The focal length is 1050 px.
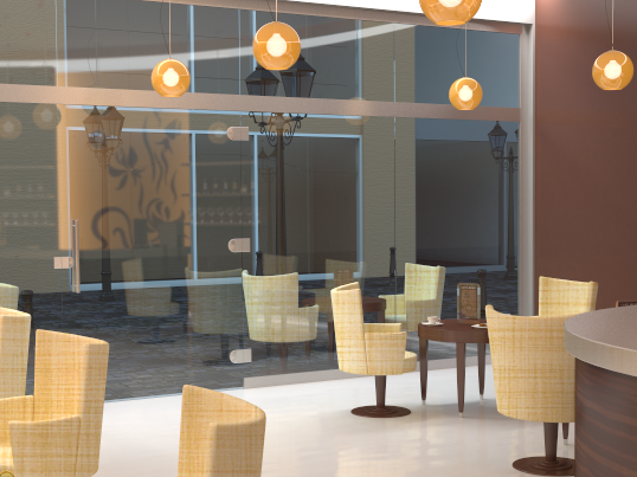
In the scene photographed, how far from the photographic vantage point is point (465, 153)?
417 inches

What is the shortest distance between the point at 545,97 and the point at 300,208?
2.94 metres

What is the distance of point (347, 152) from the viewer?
993cm

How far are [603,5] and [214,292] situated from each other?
4571 millimetres

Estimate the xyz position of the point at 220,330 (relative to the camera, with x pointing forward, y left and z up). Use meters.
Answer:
(9.35, 0.87, -0.82)

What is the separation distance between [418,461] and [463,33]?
5211 mm

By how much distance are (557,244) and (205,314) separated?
147 inches

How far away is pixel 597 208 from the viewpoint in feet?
33.3

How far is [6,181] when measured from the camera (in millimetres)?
8405

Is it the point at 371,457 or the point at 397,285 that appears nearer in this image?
the point at 371,457

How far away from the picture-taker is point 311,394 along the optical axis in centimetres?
916

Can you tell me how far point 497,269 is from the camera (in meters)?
10.8

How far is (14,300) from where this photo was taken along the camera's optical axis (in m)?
8.46

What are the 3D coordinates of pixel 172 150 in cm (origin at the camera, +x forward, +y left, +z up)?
(908, 126, 76)

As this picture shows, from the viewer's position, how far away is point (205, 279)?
9.26 metres

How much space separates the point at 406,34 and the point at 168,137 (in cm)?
268

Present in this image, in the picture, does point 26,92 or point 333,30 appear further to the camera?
point 333,30

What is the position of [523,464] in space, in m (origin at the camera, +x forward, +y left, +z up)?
(6.61, -1.30, -1.43)

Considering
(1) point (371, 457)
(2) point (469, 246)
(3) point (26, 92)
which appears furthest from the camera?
(2) point (469, 246)

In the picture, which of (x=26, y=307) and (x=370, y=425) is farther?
(x=26, y=307)

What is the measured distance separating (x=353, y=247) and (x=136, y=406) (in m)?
2.61

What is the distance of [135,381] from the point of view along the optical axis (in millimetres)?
8969

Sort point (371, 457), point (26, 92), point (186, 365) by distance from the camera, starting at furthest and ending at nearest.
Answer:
point (186, 365) > point (26, 92) > point (371, 457)
